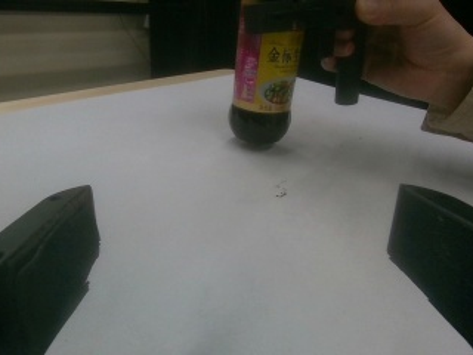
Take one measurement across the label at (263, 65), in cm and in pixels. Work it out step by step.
Real span ≈ 5.6 cm
Edges: (236, 61), (296, 71)
Span in pixels = √((296 - 236)² + (71 - 61)²) = 61 px
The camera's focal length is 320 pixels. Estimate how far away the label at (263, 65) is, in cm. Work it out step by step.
Depth = focal length · real span / span in pixels = 320 · 5.6 / 61 = 29.4 cm
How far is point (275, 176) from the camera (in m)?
0.305
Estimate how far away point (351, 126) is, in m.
0.449
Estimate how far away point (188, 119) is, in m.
0.412
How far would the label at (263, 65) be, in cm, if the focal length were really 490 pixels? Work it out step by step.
Depth = focal length · real span / span in pixels = 490 · 5.6 / 61 = 45.0 cm
